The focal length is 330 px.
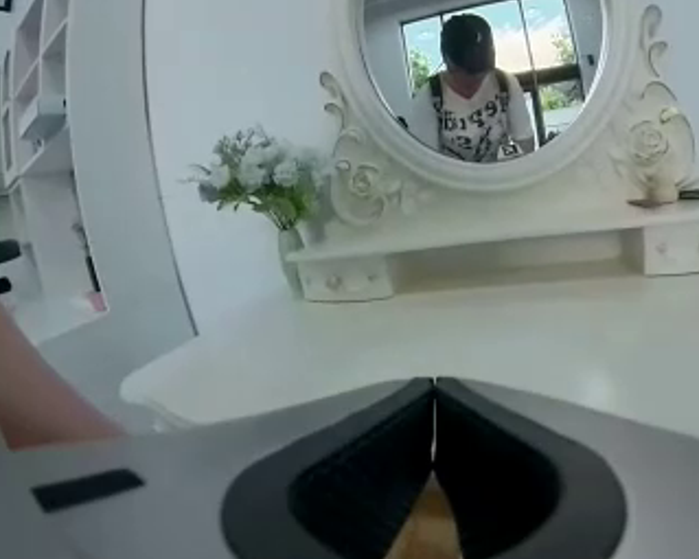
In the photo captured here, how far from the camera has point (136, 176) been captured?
0.903 meters

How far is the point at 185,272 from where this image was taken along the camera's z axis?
102.1 centimetres

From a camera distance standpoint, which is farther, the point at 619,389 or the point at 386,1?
the point at 386,1

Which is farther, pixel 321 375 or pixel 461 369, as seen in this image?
pixel 321 375

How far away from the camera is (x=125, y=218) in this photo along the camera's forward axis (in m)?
0.888

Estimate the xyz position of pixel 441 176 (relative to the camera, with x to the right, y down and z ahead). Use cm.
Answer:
(15.2, -17.2, 52.3)

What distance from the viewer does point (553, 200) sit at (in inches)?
17.87

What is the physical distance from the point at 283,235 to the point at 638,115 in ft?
2.173

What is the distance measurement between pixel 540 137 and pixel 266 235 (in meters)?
0.626

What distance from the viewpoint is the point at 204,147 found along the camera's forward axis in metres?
0.803

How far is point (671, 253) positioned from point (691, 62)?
32.3 cm

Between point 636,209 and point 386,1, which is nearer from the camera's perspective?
point 636,209

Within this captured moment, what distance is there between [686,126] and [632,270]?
25.4cm

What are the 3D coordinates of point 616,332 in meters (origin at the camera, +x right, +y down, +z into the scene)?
(0.276, 0.069, 0.284)

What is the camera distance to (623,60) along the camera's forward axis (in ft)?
1.040

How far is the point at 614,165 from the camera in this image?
386 mm

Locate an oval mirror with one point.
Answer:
(483, 86)

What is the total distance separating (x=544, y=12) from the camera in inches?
14.74
